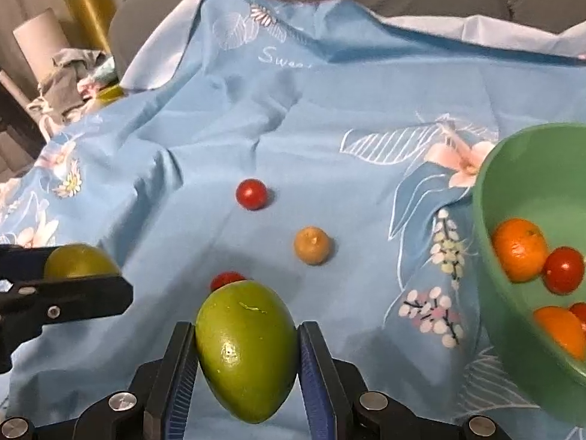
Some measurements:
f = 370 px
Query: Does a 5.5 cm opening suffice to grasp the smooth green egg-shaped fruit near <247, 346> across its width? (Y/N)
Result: Y.
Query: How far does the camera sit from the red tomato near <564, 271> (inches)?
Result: It's roughly 6.6 in from the lens.
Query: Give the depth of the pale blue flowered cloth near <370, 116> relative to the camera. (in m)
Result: I'd say 0.371 m.
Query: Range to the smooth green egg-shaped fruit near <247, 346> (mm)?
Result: It's 99 mm away.
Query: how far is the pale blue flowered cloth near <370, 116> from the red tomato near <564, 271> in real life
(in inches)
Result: Around 10.3 in.
